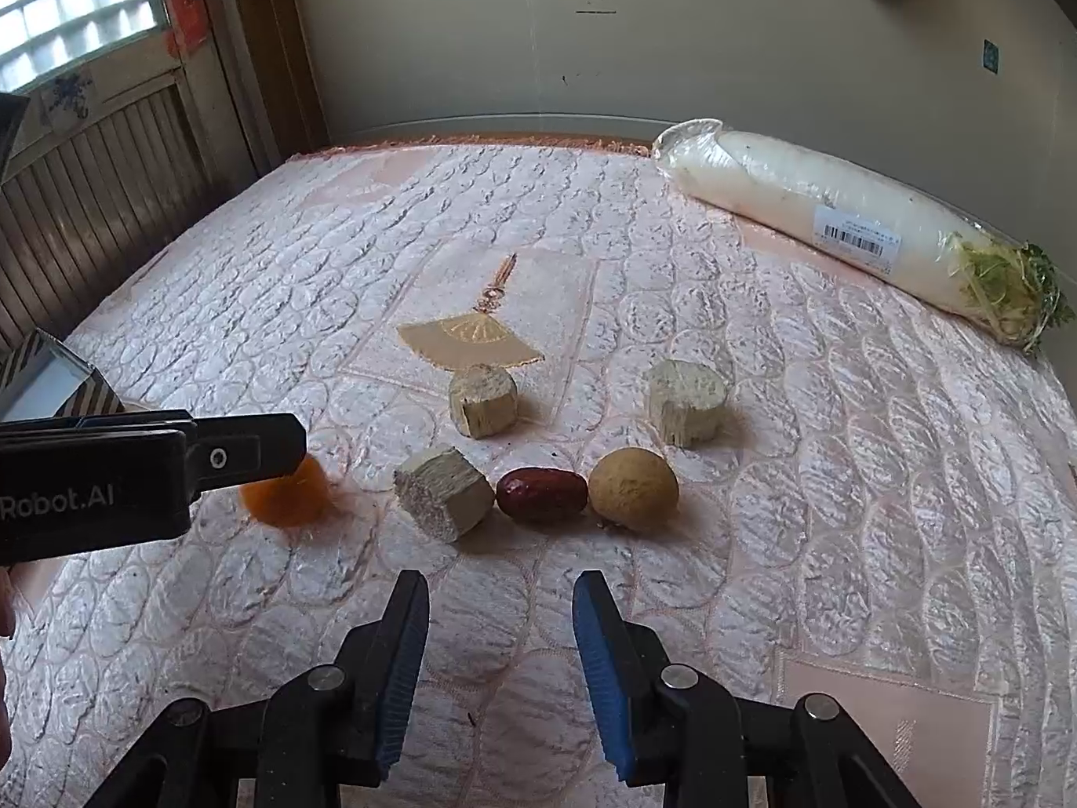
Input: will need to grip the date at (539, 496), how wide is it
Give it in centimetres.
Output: Around 1.9 cm, I'd say.
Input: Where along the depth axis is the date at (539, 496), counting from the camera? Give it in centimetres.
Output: That's 15.1 cm.
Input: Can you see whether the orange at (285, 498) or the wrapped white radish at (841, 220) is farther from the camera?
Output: My answer is the wrapped white radish.
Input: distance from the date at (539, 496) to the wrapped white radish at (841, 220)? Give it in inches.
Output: It's about 10.6 in.
